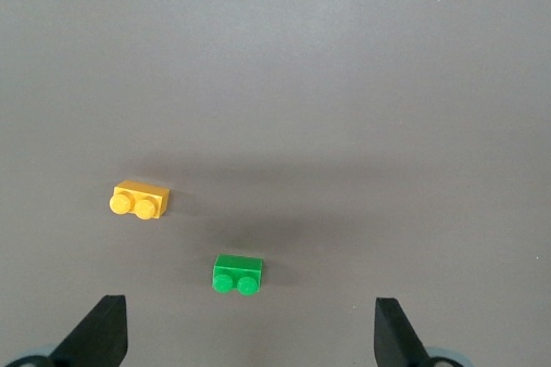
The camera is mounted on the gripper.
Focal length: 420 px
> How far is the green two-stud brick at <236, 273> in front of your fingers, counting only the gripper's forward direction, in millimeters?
374 millimeters more.
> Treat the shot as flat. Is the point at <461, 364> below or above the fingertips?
In the shot, the point at <461, 364> is below the fingertips.
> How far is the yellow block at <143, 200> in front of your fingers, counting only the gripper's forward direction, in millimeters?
354 millimeters more.
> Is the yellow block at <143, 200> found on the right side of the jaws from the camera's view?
No
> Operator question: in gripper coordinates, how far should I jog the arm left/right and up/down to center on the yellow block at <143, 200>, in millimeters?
It's 158 millimeters to the left and 34 millimeters down in the gripper's frame.
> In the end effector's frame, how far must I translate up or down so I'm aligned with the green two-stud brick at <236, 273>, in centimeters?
You'd move 13 centimeters down.
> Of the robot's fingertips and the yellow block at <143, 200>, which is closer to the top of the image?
The yellow block at <143, 200> is nearer the top of the image than the robot's fingertips.
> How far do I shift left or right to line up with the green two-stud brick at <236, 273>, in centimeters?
Around 5 centimeters to the left.
